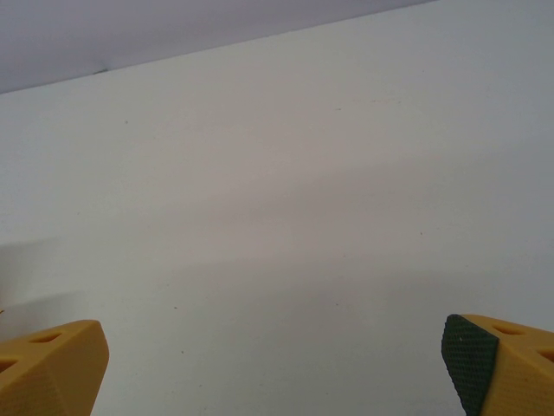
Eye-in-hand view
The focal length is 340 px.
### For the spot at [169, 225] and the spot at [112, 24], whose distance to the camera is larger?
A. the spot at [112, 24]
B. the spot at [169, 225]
A

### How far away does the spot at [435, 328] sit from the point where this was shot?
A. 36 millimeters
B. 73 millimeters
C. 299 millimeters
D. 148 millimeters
D

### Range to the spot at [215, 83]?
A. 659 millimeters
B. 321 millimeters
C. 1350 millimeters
B

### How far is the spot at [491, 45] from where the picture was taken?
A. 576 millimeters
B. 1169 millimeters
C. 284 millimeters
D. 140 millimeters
C

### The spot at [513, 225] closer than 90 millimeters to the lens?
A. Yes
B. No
B

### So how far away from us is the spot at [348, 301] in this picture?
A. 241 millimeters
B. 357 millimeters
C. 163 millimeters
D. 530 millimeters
C

